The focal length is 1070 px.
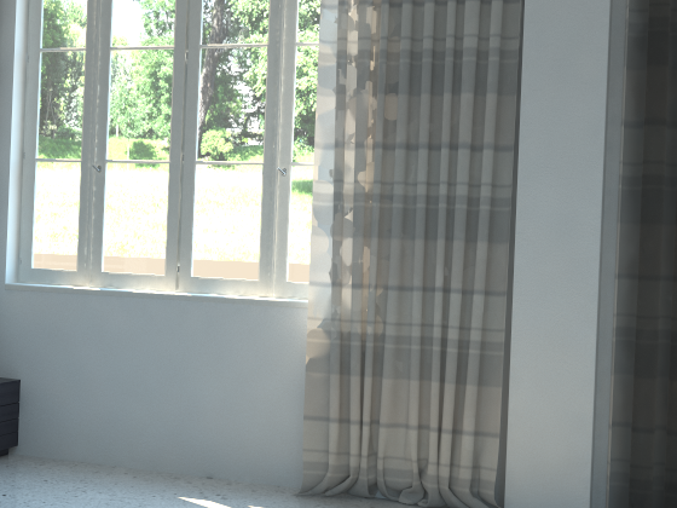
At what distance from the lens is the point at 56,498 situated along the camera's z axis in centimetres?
488

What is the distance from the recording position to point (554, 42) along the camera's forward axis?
478cm

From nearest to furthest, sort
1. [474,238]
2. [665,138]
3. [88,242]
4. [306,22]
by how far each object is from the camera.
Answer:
1. [665,138]
2. [474,238]
3. [306,22]
4. [88,242]

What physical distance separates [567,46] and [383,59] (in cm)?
86

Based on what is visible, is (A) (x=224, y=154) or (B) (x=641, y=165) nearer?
(B) (x=641, y=165)

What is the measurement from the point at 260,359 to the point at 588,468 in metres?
1.67

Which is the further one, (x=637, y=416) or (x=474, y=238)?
(x=474, y=238)

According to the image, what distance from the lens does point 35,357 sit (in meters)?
5.77

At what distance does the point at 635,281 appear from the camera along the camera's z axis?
4.76 metres

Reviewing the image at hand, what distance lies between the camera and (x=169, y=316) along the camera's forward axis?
5517 millimetres

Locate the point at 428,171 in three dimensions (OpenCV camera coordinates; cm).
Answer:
(42, -39, 503)

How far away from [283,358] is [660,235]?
1.90 meters

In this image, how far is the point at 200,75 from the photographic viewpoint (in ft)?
18.3

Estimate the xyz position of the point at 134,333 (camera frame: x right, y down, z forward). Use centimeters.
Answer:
(-106, 41, 558)

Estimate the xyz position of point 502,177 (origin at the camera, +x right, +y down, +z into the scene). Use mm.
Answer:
(753, -353, 4930)

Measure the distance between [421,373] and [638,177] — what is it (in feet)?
4.37

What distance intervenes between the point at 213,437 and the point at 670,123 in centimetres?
267

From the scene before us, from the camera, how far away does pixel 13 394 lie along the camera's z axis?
5.75 meters

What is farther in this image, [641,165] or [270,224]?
[270,224]

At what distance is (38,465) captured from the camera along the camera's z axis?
556 centimetres

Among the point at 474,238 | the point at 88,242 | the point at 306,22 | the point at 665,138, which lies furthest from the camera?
the point at 88,242

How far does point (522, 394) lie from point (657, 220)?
38.1 inches

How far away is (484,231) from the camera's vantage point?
488 centimetres
